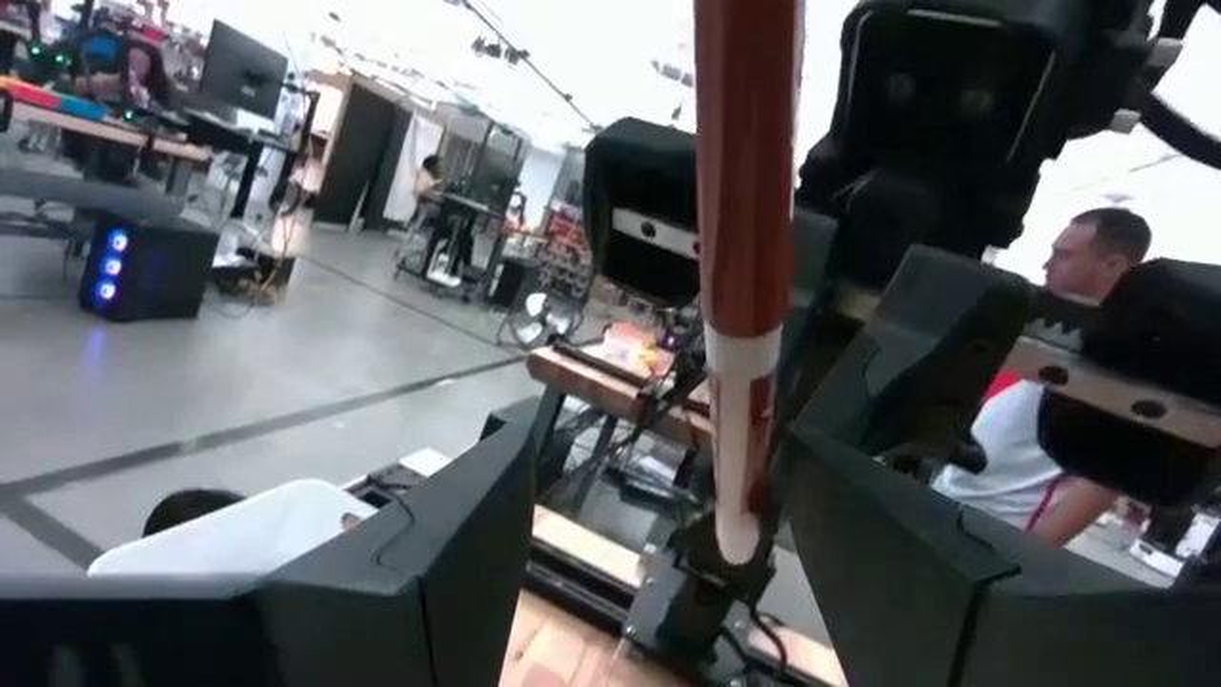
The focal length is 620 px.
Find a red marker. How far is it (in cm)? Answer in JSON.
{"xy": [752, 121], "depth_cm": 6.5}
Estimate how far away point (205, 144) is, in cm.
345.2
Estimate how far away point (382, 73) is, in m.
5.092
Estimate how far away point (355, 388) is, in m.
3.133
